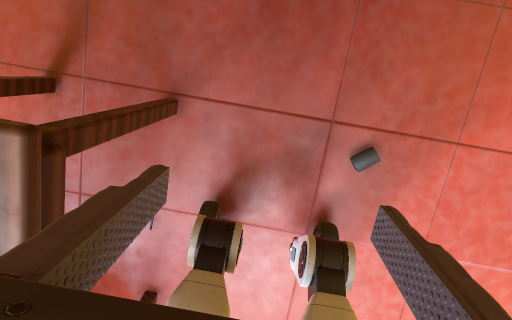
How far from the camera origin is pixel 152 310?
0.07 metres

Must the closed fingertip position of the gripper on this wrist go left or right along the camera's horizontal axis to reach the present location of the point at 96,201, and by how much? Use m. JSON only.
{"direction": "left", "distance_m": 0.076}

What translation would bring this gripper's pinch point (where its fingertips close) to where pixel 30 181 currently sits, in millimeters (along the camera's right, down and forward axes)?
(-290, 0, 210)

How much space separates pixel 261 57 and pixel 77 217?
3.320 ft

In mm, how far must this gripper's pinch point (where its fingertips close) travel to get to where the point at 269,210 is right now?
1005

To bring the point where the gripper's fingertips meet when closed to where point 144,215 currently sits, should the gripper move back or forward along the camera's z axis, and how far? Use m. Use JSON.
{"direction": "back", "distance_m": 0.035}

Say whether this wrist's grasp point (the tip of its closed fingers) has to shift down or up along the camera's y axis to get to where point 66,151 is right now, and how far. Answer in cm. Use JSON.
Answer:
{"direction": "up", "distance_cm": 4.0}

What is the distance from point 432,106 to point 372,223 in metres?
0.44

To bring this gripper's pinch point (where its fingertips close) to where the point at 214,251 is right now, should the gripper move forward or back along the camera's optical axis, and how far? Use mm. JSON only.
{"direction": "forward", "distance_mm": 511}

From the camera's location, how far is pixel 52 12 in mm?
1073

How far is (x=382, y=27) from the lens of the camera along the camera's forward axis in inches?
40.52

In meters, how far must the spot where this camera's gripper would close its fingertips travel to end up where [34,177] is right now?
0.36

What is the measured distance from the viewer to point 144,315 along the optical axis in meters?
0.07

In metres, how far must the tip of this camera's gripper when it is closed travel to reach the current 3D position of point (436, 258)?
0.09

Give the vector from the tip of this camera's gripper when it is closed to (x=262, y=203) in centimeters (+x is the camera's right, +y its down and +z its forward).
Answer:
(1.4, 12.9, 98.7)

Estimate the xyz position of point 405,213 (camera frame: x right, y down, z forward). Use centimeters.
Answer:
(52.5, 18.8, 117.2)

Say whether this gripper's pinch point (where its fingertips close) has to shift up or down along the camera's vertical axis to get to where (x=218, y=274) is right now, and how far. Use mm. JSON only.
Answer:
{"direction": "down", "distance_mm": 207}

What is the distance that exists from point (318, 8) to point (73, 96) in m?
0.86

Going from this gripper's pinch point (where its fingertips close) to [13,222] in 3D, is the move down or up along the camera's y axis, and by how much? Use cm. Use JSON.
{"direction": "down", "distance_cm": 5.1}

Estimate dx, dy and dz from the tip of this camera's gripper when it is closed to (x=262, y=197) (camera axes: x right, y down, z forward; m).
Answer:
(0.014, 0.107, 0.981)
